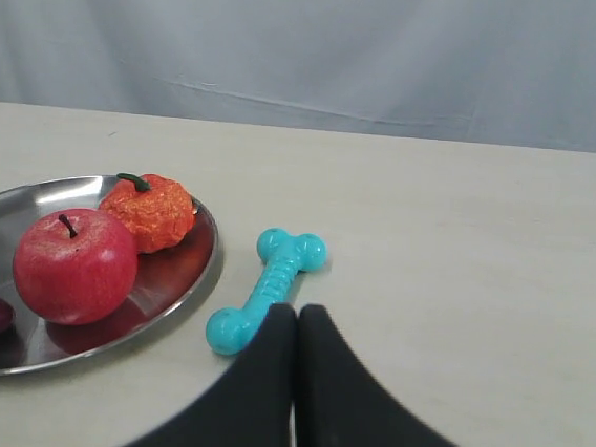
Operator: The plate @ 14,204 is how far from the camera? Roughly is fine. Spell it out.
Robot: fifty centimetres
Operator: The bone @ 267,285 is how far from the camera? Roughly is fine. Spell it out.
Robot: thirty-eight centimetres
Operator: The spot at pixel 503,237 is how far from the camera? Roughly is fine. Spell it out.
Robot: forty-nine centimetres
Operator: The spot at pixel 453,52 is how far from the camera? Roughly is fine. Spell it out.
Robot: ninety-four centimetres
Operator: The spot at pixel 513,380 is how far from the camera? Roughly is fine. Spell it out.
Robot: thirty-five centimetres
